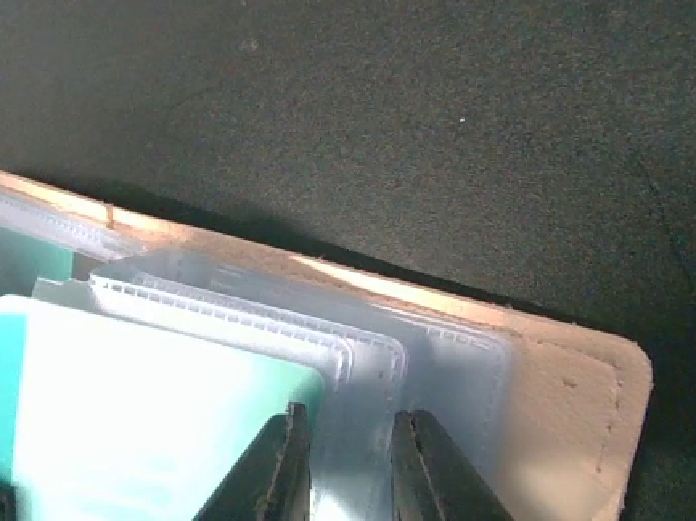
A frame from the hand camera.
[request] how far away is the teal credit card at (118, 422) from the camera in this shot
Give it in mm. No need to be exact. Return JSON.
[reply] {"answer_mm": 99}
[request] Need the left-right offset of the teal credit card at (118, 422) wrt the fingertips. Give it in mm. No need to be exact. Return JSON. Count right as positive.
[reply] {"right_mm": -37}
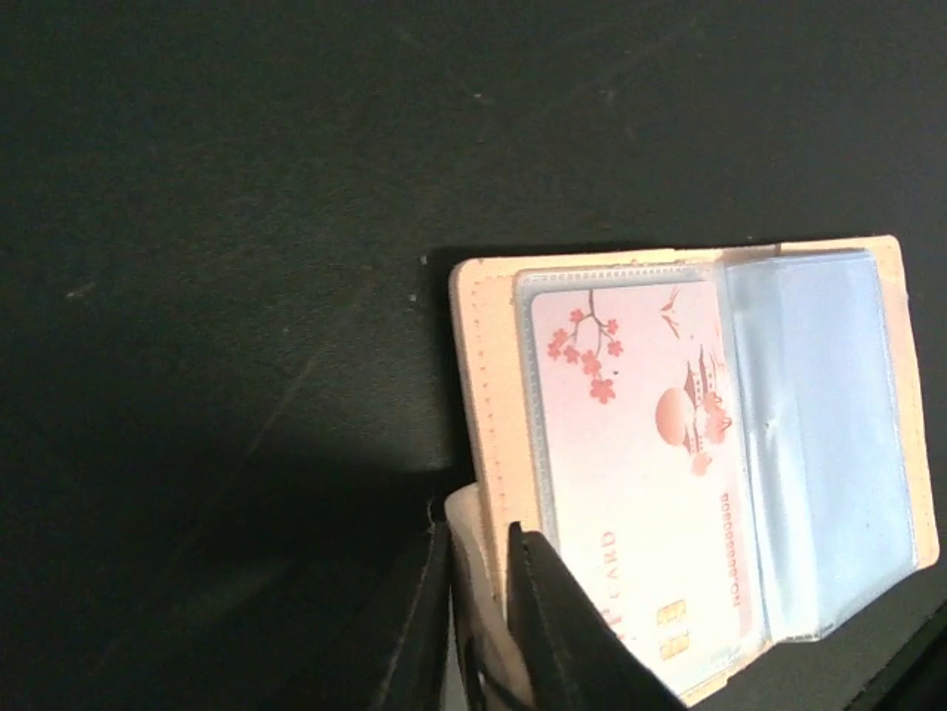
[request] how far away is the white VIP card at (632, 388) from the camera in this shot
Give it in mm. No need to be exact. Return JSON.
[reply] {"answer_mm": 128}
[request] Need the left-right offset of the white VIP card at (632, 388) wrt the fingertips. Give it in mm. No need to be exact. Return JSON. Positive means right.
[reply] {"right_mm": 34}
